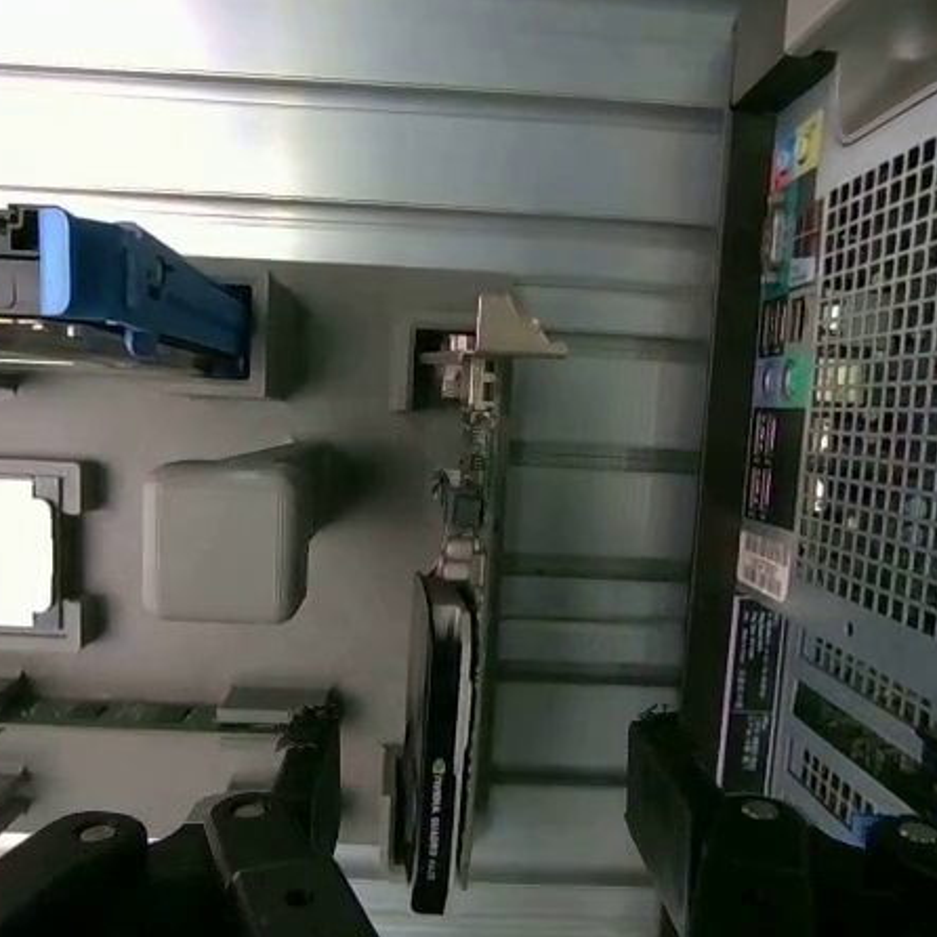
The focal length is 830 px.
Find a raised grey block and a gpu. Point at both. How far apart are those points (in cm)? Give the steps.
Raised grey block: pixel (219, 540), depth ~ 15.0 cm
Gpu: pixel (444, 715), depth ~ 22.2 cm
Offset across the image ~ 6.5 cm
Depth offset = 22.2 - 15.0 = 7.2 cm
Distance = sqrt(offset across the image**2 + depth offset**2) = sqrt(6.5**2 + 7.2**2) = 9.7 cm
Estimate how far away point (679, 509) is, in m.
0.30
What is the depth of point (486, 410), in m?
0.21
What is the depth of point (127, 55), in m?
0.28
